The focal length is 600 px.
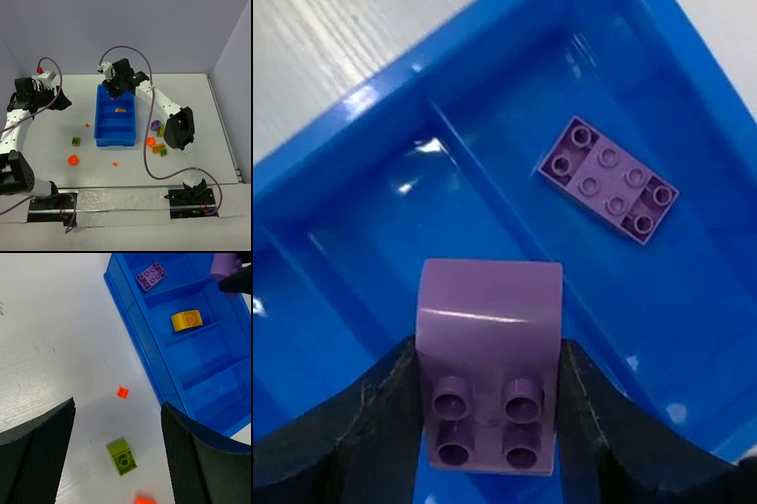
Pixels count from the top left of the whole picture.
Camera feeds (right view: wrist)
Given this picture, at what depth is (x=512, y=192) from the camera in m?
0.30

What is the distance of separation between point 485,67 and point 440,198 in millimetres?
66

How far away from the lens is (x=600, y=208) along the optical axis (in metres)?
0.28

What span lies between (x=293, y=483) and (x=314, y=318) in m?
0.24

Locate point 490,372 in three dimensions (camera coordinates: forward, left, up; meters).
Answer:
(0.132, 0.003, -0.027)

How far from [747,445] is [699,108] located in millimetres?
133

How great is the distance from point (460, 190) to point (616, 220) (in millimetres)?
77

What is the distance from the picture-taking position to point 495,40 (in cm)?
23.5

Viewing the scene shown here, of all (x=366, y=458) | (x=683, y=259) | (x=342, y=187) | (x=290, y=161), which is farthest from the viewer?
(x=683, y=259)

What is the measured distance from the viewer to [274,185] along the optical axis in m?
0.21

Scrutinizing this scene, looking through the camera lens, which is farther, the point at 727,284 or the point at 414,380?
the point at 727,284

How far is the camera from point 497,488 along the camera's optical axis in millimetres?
281

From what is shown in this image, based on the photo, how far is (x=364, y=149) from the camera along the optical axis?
249mm

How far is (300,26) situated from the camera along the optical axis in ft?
0.95

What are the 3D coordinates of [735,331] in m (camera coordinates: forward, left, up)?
(0.304, -0.119, -0.041)

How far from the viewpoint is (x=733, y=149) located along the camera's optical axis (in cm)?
22.8

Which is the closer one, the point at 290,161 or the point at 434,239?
the point at 290,161
